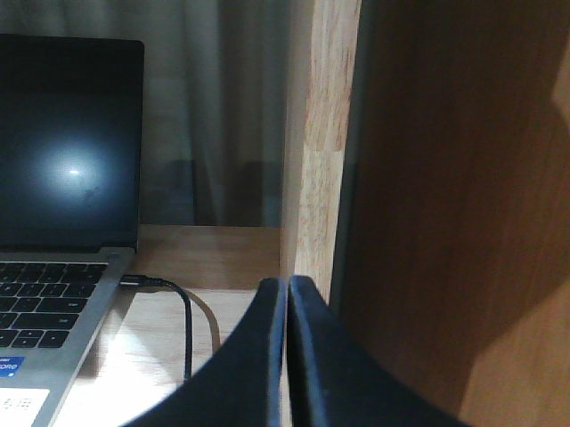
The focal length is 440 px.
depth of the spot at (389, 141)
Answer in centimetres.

About 54.1 centimetres from the camera.

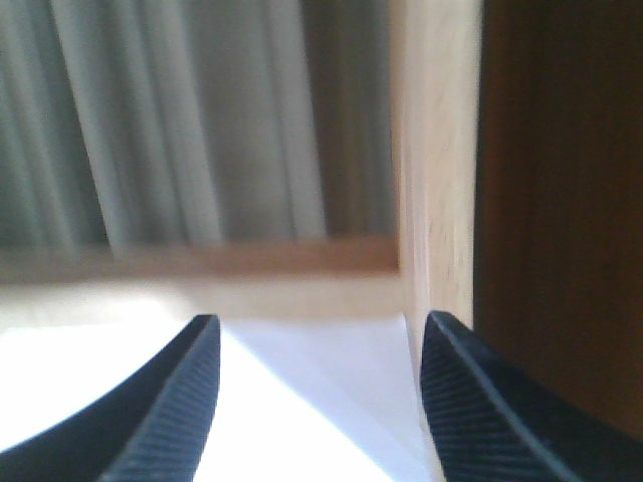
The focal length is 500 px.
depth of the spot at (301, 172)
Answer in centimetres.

About 61.6 centimetres from the camera.

